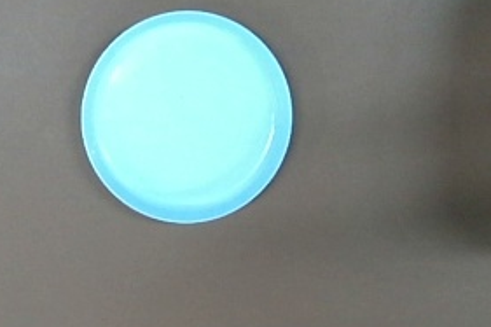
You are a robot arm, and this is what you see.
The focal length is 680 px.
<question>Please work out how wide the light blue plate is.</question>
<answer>18.6cm.</answer>
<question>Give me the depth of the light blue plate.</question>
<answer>60.9cm.</answer>
